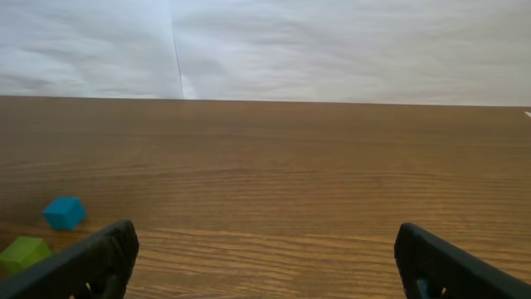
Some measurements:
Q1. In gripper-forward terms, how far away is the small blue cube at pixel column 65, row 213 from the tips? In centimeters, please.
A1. Looks like 16.0 centimeters.

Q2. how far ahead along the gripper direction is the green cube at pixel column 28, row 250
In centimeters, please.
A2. Looks like 10.7 centimeters.

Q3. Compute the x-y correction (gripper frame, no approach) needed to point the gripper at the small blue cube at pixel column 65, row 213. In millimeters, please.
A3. You'd move 230 millimeters left and 132 millimeters down.

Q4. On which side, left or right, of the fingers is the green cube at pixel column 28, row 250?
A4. Easy: left.

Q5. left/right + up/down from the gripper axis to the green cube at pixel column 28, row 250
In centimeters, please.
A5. You'd move 22.9 centimeters left and 13.2 centimeters down.

